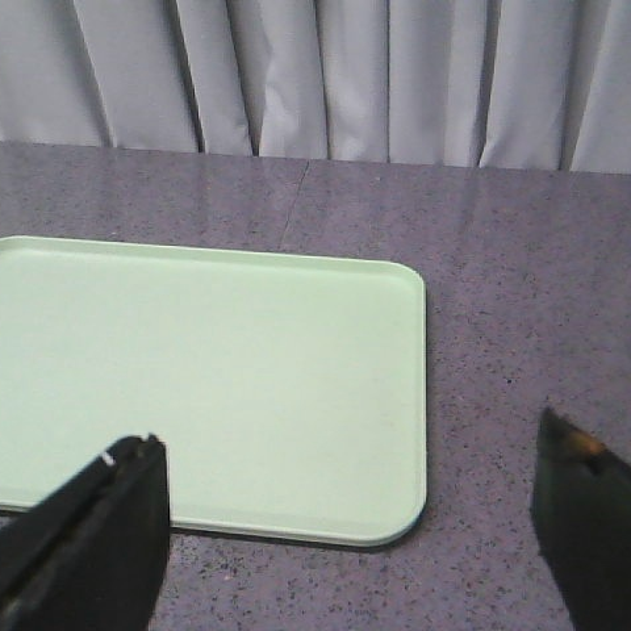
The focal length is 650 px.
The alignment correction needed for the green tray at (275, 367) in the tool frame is 45 mm to the left and 128 mm down.
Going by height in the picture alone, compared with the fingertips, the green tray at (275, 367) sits higher.
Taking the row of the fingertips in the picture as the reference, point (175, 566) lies below it.
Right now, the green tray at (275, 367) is 330 mm from the gripper tips.
